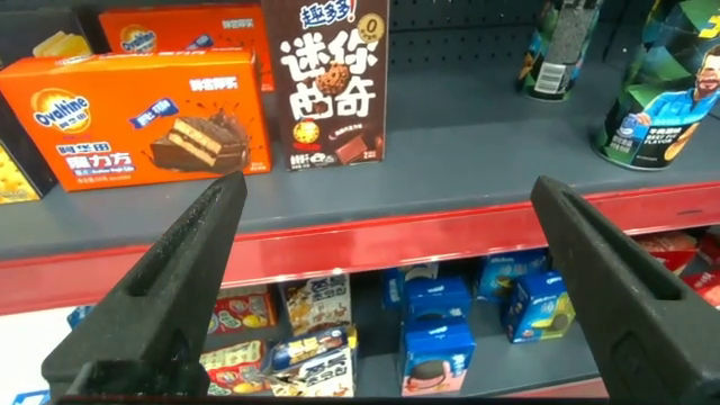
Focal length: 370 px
Is it the surface at column 486, row 287 or the surface at column 511, row 213 that's farther from the camera?
The surface at column 486, row 287.
Is it the surface at column 138, row 239 or the surface at column 604, row 230 that's farther from the camera?
The surface at column 138, row 239.
Is it the surface at column 587, row 317 or the surface at column 122, row 128 that's farther from the camera?
The surface at column 122, row 128.
